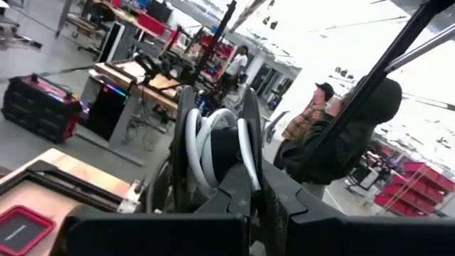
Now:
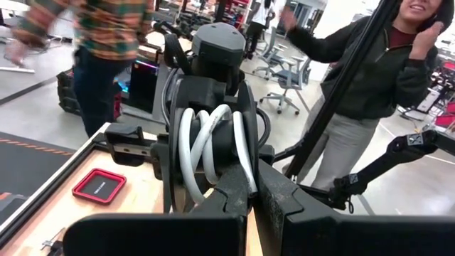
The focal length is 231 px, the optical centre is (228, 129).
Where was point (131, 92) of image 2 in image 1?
[91, 114]
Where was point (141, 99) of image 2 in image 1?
[101, 124]
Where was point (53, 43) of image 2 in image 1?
[19, 43]
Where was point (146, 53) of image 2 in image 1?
[119, 80]
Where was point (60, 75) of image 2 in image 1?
[14, 79]
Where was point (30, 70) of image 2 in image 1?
out of view
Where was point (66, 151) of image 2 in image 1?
out of view
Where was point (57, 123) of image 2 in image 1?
out of view
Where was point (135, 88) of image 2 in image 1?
[97, 111]
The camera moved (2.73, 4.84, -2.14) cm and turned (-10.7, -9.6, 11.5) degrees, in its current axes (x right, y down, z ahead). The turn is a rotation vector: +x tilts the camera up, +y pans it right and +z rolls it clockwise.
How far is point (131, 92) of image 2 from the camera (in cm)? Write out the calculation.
Match in image 1: (91, 114)
Lens distortion: small
With the camera's turn undone = (91, 114) rotated by (10.7, 9.6, -11.5) degrees = (133, 95)
Disparity in y = 95 - 92 = 3 px, too small to triangulate
Estimated depth: about 269.5 cm
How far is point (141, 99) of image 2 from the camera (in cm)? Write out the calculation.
Match in image 1: (101, 124)
Lens distortion: small
With the camera's turn undone = (101, 124) rotated by (10.7, 9.6, -11.5) degrees = (144, 103)
Disparity in y = 103 - 99 = 4 px, too small to triangulate
Estimated depth: about 270.6 cm
